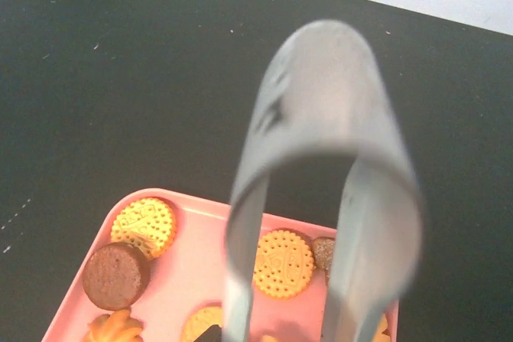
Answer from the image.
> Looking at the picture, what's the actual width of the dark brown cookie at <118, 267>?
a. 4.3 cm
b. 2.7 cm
a
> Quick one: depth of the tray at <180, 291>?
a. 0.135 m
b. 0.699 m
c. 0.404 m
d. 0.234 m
d
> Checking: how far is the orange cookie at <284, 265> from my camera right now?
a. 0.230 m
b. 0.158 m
a
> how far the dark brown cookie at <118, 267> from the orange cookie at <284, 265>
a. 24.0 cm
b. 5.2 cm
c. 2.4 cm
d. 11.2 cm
d
